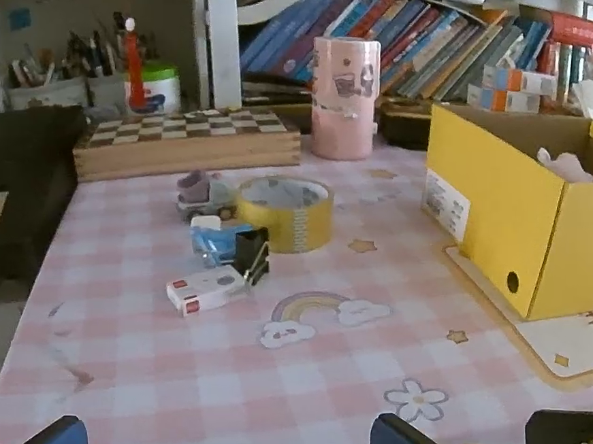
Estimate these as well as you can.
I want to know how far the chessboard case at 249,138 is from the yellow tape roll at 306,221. 226 mm.
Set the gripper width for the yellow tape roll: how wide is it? 85 mm.
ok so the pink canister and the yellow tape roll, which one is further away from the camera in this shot The pink canister.
